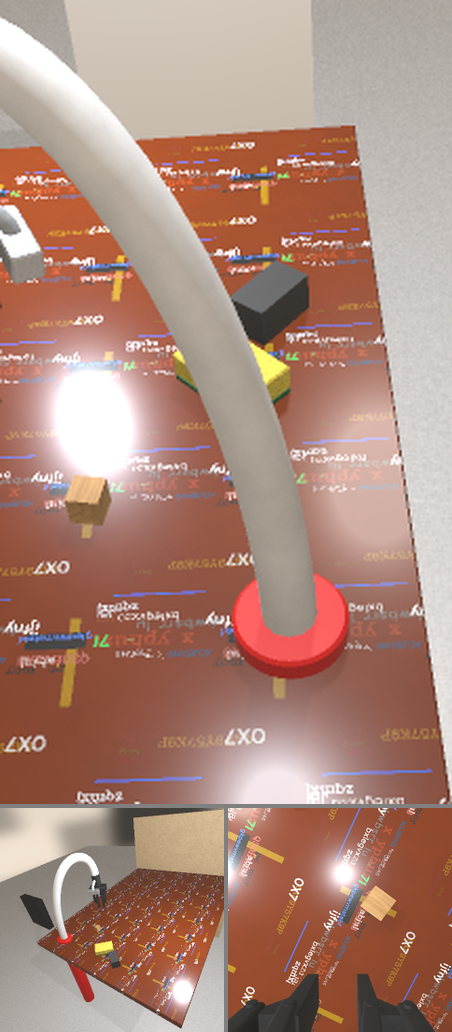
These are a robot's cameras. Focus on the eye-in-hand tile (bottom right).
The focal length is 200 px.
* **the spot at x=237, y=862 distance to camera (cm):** 26.1
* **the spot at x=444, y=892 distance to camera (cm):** 24.6
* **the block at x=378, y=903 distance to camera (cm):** 22.4
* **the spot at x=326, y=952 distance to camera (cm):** 26.2
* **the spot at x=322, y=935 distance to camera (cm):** 26.1
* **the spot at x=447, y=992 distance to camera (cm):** 25.6
